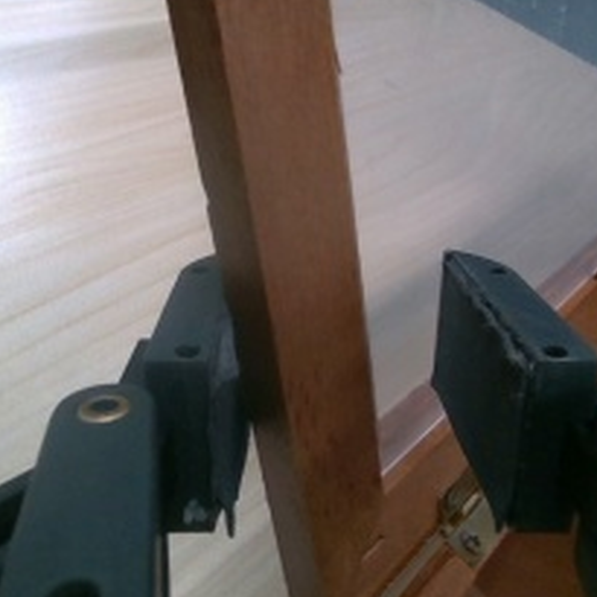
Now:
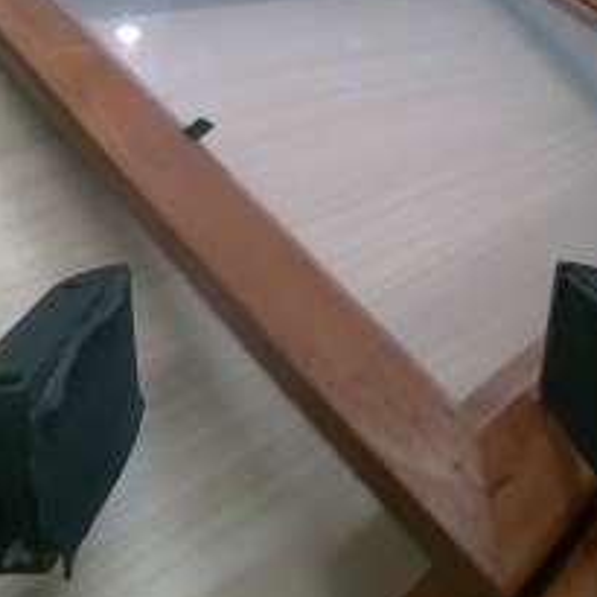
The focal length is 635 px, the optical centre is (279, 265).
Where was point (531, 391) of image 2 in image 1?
moved
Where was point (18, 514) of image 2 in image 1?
on the gripper
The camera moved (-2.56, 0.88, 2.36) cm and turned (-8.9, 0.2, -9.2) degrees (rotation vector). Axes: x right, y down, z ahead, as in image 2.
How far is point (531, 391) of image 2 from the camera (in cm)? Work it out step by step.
In image 1: it moved, so can't triangulate
Depth by eye ≈ 9.7 cm
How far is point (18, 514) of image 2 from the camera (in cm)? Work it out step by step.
In image 1: it moves with the camera, so can't triangulate
Depth by eye ≈ 6.7 cm
